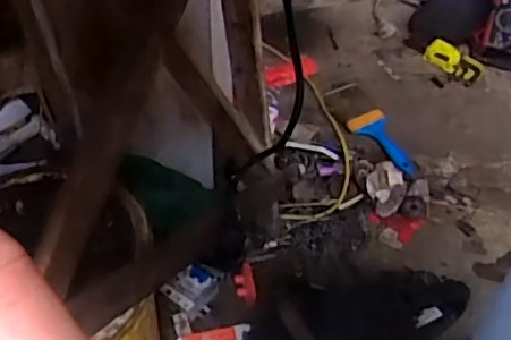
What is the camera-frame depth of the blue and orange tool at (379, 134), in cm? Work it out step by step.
Edges: (348, 120), (416, 174)
Real size across the view ≈ 15.6 cm
Apparent size = √((416 - 348)² + (174 - 120)²) = 87 px
Focal length ≈ 640 px
Distance = focal length · real size / apparent size = 640 · 15.6 / 87 = 114.8 cm
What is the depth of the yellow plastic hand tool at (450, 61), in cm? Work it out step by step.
Edges: (429, 44), (477, 79)
Real size across the view ≈ 11.7 cm
Apparent size = √((477 - 429)² + (79 - 44)²) = 59 px
Distance = focal length · real size / apparent size = 640 · 11.7 / 59 = 126.9 cm
